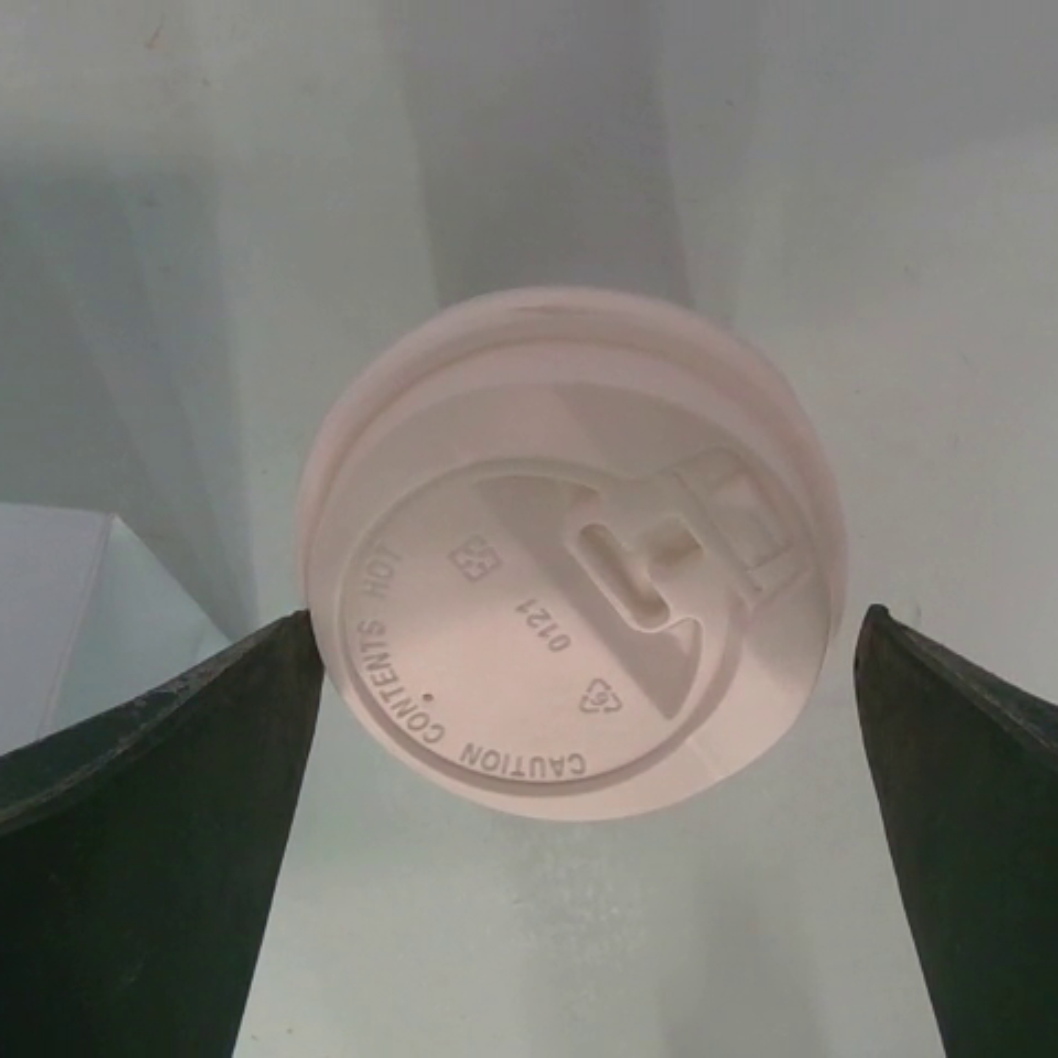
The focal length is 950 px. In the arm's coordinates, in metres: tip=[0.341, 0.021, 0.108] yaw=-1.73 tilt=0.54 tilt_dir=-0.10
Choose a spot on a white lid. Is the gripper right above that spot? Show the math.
White lid: at (580, 549)
Going straight down, the gripper lands at: (584, 637)
Error right in the image ≈ 0.000 m
Error up in the image ≈ 0.016 m
Image right, in the arm's axes = (cos(yaw), sin(yaw)) = (cos(-1.73), sin(-1.73)) = (-0.159, -0.987)
Image up, in the arm's axes = (-sin(yaw), cos(yaw)) = (0.987, -0.159)
Move = error right × image right + error up × image up = 0.000 × (-0.159, -0.987) + 0.016 × (0.987, -0.159) = (0.016, -0.003) m
New position = tip + move = (0.341, 0.021) + (0.016, -0.003) = (0.357, 0.018) m
Distance to move = √(0.016² + (-0.003)²) = 0.016 m
Lined up (within 0.02 m)? 0.016 < 0.02, so yes
